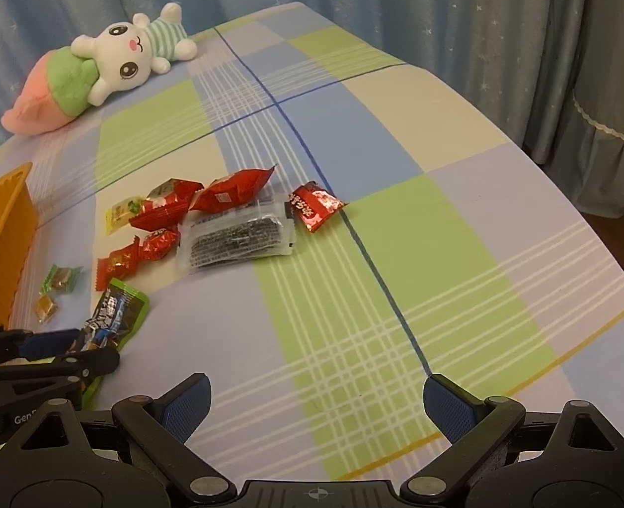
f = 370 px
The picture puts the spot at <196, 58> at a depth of 0.522 m.
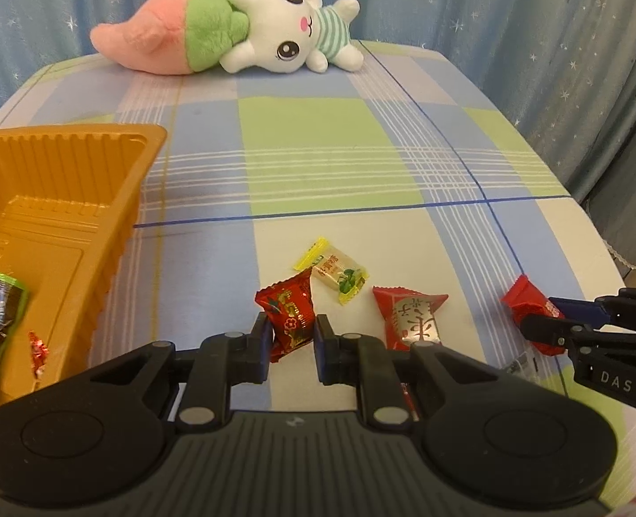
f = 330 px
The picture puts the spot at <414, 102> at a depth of 0.378 m.
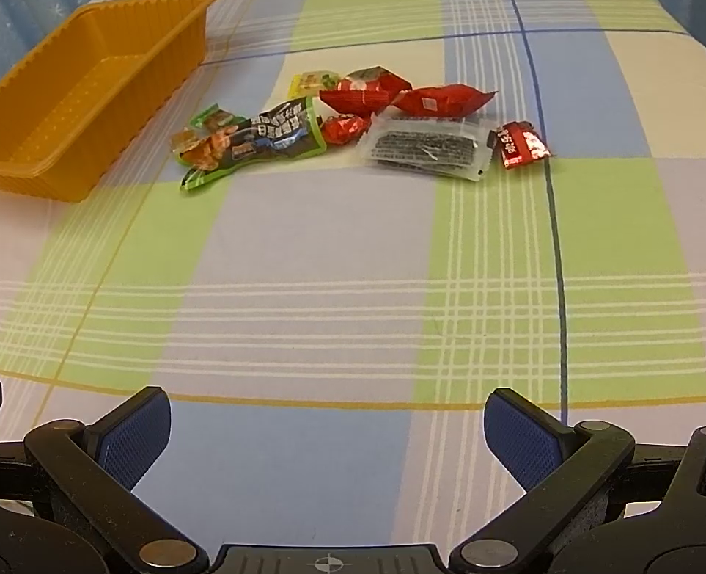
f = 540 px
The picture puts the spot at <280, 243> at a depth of 0.337 m.
